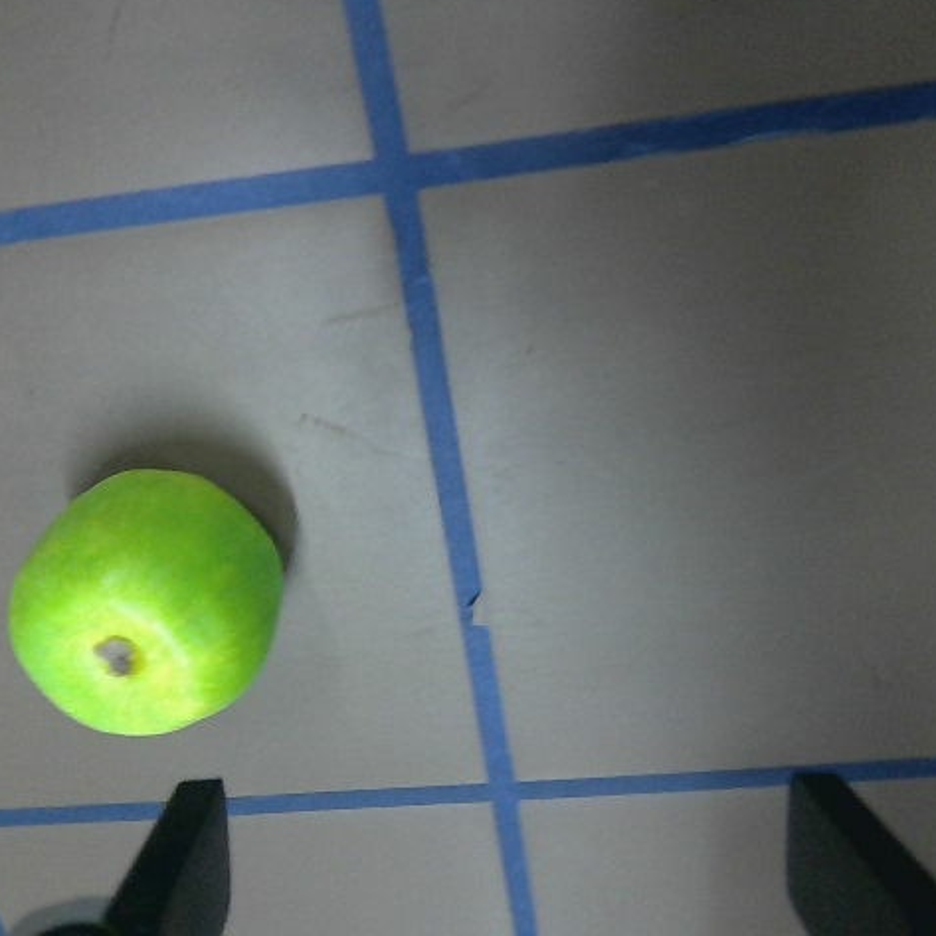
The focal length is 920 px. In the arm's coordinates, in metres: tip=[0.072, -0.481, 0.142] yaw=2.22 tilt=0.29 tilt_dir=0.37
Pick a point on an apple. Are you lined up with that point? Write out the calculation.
Apple: at (145, 594)
Where the gripper would land: (506, 464)
Error right in the picture ≈ -0.099 m
Error up in the picture ≈ -0.013 m
Picture right, in the arm's axes = (cos(yaw), sin(yaw)) = (cos(2.22), sin(2.22)) = (-0.605, 0.797)
Picture up, in the arm's axes = (-sin(yaw), cos(yaw)) = (-0.797, -0.605)
Move = error right × picture right + error up × picture up = -0.099 × (-0.605, 0.797) + (-0.013) × (-0.797, -0.605) = (0.070, -0.071) m
Goal = tip + move = (0.072, -0.481) + (0.070, -0.071) = (0.142, -0.552) m
Distance to move = √(0.070² + (-0.071)²) = 0.100 m
Lined up (within 0.02 m)? 0.100 ≥ 0.02, so no
